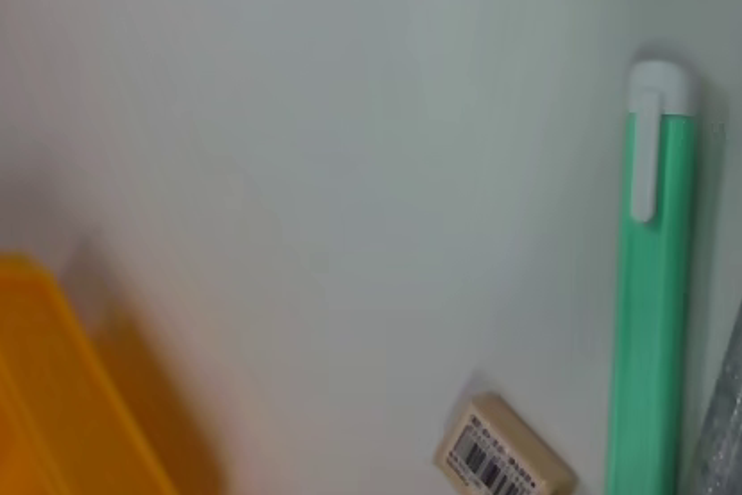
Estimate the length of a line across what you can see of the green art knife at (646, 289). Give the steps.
True size: about 1.6 cm
Edges: (615, 288), (686, 292)
Size in the image = sqrt((686 - 615)^2 + (292 - 288)^2) = 71 px
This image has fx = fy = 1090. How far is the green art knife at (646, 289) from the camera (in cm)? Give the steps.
Depth = focal length * true size / size in the image = 1090 * 1.6 / 71 = 24.6 cm
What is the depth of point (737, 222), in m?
0.246
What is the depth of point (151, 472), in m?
0.325
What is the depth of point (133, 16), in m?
0.409
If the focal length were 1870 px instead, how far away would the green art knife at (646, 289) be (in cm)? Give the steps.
Depth = focal length * true size / size in the image = 1870 * 1.6 / 71 = 42.1 cm
